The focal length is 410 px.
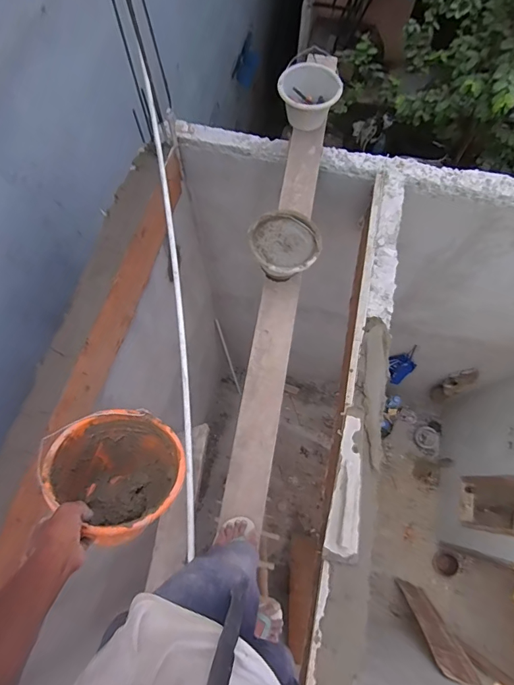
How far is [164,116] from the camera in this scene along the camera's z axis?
1682 millimetres

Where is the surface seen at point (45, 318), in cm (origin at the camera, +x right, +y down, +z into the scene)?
(-115.6, -13.2, 222.5)

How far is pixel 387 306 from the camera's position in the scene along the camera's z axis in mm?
1579

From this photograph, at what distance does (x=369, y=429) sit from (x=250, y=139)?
132.0cm

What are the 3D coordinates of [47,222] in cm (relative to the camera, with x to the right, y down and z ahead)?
(-104.9, -60.1, 203.3)

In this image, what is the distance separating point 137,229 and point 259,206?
0.87m

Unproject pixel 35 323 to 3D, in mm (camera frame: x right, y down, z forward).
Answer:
(-1190, -101, 2188)

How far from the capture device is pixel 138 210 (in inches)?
63.58

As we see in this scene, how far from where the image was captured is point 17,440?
1341mm

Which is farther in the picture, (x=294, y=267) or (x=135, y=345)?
(x=135, y=345)

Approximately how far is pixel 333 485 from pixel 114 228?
1266 mm

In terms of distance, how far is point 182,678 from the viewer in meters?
0.40

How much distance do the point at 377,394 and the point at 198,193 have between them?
4.584 feet

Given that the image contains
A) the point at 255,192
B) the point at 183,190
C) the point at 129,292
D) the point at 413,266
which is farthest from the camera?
the point at 413,266

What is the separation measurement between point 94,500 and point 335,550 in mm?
817

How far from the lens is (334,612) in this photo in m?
1.23

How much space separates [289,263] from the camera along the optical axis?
1361mm

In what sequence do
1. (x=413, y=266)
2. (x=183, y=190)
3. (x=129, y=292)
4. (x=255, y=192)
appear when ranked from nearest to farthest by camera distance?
(x=129, y=292)
(x=183, y=190)
(x=255, y=192)
(x=413, y=266)

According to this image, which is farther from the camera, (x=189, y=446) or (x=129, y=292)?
(x=129, y=292)

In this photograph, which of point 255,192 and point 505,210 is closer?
point 505,210

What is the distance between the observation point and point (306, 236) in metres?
1.36

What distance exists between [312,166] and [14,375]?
5.729ft

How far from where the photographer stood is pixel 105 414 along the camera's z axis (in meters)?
0.82
